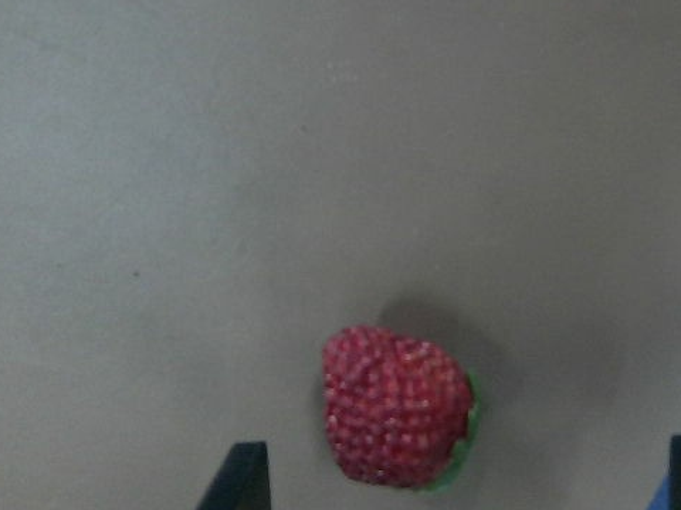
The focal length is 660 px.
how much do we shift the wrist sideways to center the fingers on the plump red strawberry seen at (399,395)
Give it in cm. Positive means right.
-1.5
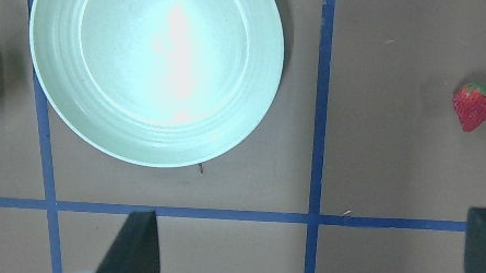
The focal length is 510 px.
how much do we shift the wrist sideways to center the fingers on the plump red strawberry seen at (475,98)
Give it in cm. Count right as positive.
+13.9
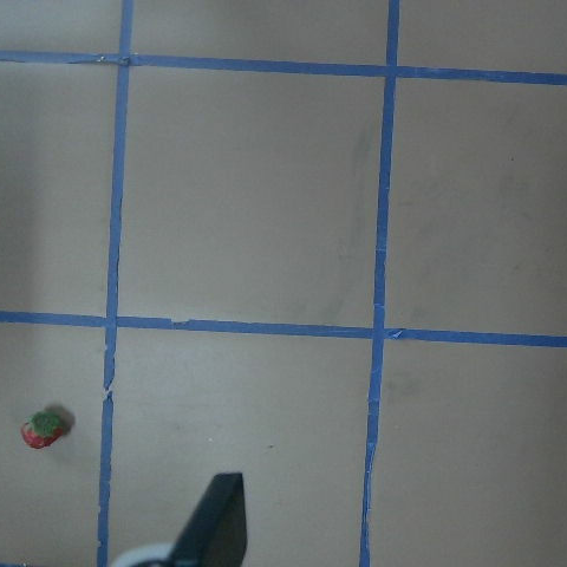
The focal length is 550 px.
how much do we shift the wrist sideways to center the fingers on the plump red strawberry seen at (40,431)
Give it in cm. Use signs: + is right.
-29.9
